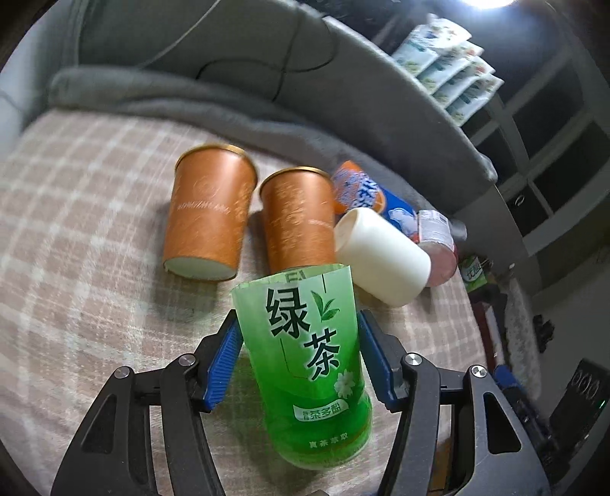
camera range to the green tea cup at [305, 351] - 8.8 centimeters
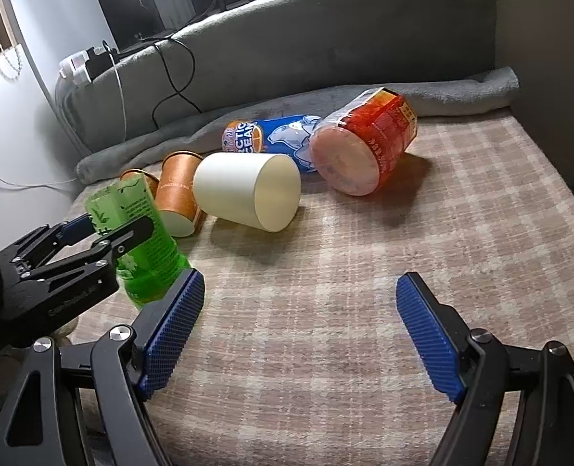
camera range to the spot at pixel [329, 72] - 37.1 centimeters
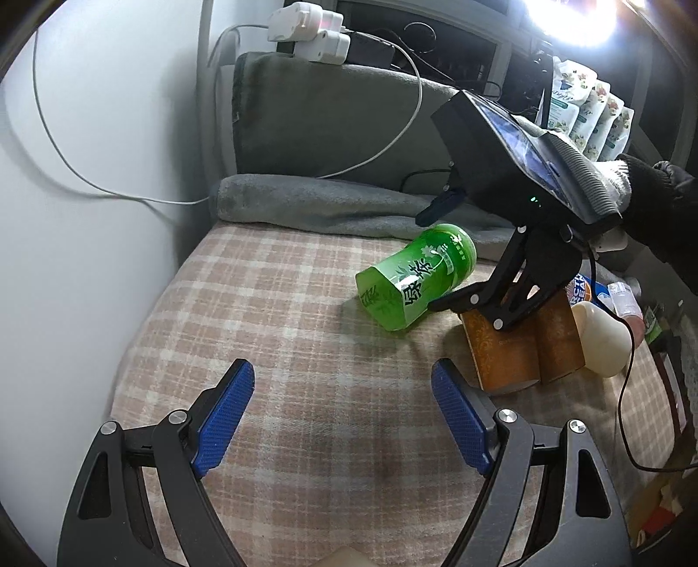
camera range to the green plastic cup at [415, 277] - 20.3 centimeters
